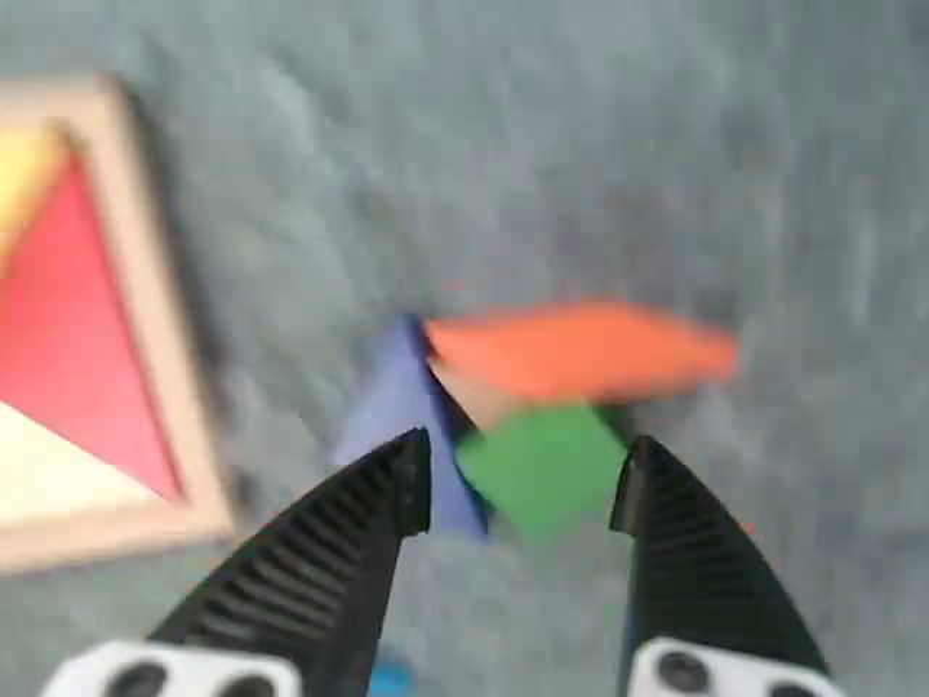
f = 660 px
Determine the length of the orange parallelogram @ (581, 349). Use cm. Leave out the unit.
7.2
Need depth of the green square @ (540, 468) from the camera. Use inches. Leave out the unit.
6.5
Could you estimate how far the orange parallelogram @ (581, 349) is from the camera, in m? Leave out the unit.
0.159
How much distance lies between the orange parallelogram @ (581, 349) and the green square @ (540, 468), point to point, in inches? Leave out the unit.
1.3
